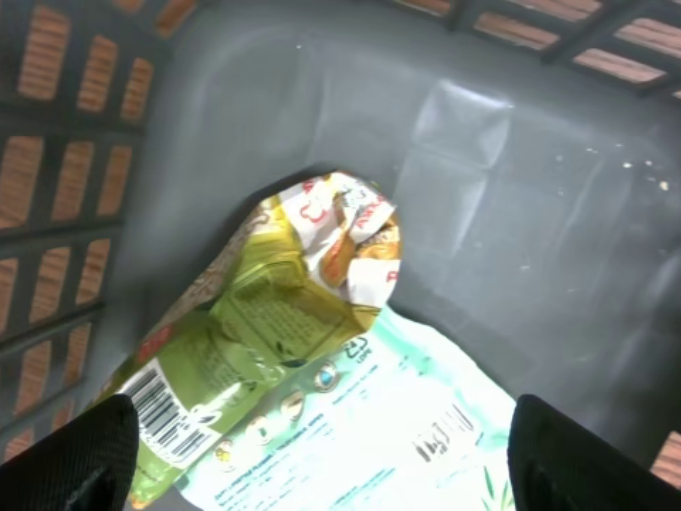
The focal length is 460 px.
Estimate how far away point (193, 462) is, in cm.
16.2
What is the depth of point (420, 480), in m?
0.180
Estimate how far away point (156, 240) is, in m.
0.193
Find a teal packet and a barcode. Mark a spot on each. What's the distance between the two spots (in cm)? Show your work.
Teal packet: at (375, 433), depth ≈ 17.5 cm
Barcode: at (176, 437), depth ≈ 15.4 cm
Offset across the image ≈ 7.0 cm
Depth offset = 17.5 - 15.4 = 2.1 cm
Distance = √(offset across the image² + depth offset²) = √(7.0² + 2.1²) = 7.3 cm
